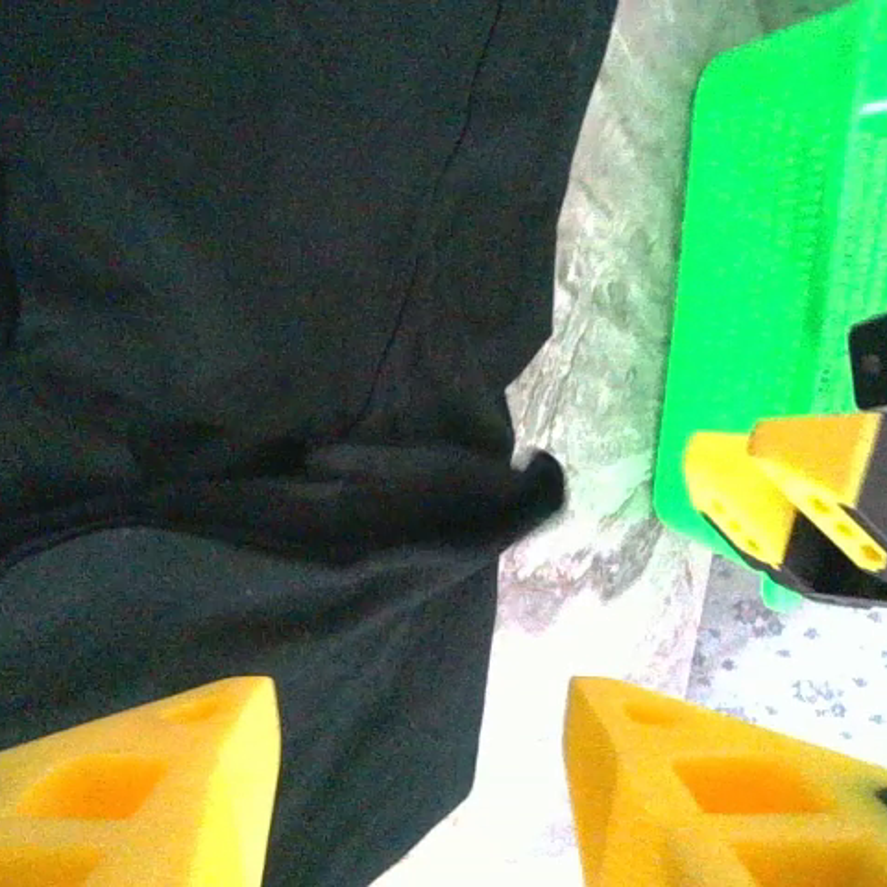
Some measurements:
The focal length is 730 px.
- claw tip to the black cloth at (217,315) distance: 14.9 cm
